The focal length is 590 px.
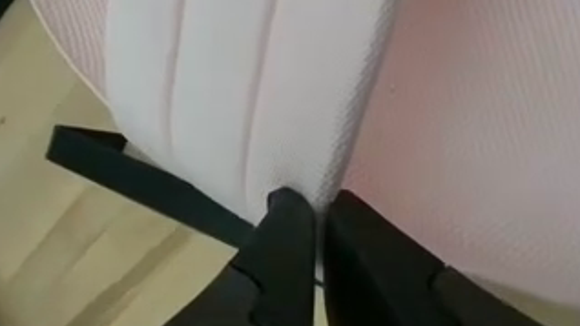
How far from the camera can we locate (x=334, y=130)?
10.4 centimetres

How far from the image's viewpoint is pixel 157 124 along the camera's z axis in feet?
0.47

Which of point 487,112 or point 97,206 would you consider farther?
point 97,206

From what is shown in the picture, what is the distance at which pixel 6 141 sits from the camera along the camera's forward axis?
15.97 inches

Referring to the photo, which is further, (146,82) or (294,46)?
(146,82)

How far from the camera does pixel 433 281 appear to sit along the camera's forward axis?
0.234 feet

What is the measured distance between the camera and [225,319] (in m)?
0.06

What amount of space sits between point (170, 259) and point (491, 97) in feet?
0.80

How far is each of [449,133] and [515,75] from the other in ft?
0.07

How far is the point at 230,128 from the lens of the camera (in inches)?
4.92

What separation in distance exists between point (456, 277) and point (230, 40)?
0.07 meters

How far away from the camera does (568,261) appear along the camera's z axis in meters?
0.15

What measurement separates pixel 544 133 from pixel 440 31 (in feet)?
0.12

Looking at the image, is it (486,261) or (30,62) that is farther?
(30,62)

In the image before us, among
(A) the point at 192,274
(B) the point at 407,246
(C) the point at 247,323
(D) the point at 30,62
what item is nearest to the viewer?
(C) the point at 247,323

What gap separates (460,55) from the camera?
0.502ft

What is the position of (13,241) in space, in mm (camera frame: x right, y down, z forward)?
(-188, 53, 393)

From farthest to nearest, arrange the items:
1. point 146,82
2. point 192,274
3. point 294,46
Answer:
point 192,274
point 146,82
point 294,46

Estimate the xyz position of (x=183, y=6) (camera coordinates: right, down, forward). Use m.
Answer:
(-0.023, -0.034, 0.125)

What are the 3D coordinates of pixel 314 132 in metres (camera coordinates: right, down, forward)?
(0.004, -0.006, 0.108)

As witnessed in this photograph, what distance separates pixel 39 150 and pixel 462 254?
0.32 metres

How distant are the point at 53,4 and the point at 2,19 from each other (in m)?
0.32

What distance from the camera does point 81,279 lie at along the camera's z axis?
1.217 ft
